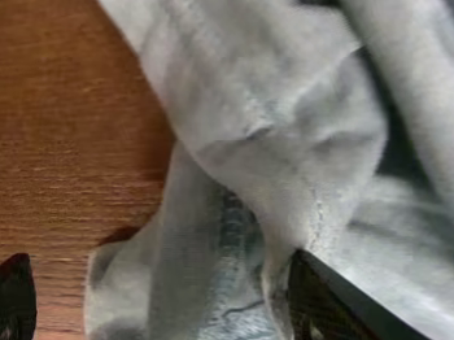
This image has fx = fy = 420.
Prompt: how far to strafe and how far to raise or lower to aim at the cloth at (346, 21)
Use cm. Round it. Answer in a sentence.
Response: Slide 4 cm right and 5 cm up.

Prompt: What distance separates the cloth from the camera (cm)? Round it. Answer in a sentence.
Response: The cloth sits about 9 cm away.

